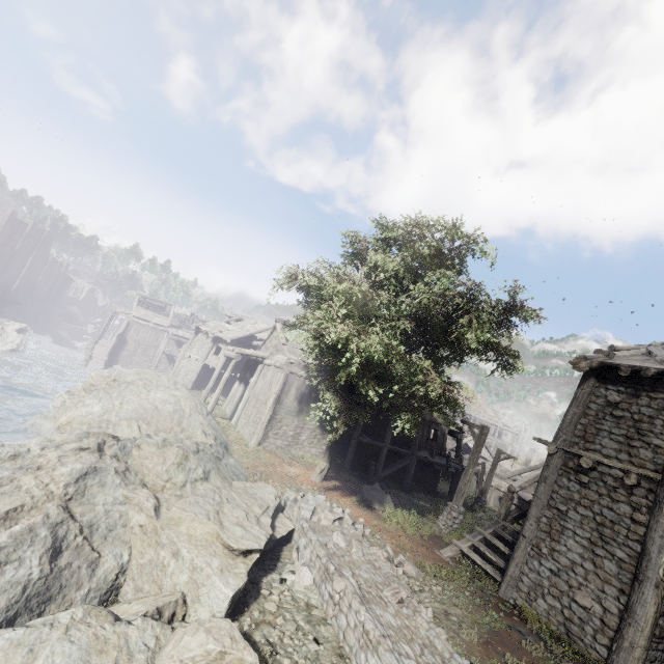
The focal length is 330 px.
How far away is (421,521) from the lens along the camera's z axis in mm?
14883

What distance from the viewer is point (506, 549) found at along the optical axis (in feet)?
37.7

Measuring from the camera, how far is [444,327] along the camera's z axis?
1359 cm

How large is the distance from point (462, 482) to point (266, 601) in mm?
9864

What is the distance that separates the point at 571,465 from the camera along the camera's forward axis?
9.95 metres

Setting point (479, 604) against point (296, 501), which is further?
point (296, 501)

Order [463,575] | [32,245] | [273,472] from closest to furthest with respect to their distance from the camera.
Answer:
[463,575], [273,472], [32,245]

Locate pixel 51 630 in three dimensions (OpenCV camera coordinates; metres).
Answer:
(-3.94, 4.19, 4.66)

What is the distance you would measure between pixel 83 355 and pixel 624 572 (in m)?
47.8

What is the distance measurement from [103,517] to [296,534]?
16.7 feet

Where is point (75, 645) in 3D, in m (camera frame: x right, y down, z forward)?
(-3.53, 4.32, 4.57)

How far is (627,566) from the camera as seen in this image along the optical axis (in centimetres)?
805

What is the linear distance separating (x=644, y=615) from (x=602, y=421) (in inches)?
179

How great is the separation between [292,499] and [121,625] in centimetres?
760

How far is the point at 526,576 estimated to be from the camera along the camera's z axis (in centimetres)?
957

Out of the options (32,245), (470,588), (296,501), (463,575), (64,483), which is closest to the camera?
(64,483)

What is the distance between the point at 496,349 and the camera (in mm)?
15375

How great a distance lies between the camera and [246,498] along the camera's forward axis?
998 centimetres

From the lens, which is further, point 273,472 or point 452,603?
point 273,472

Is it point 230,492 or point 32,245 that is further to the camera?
point 32,245

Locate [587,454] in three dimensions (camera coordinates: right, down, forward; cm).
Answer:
(745, 358, 967)

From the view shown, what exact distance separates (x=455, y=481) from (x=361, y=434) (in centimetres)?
878

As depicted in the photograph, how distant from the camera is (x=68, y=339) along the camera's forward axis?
4828 centimetres
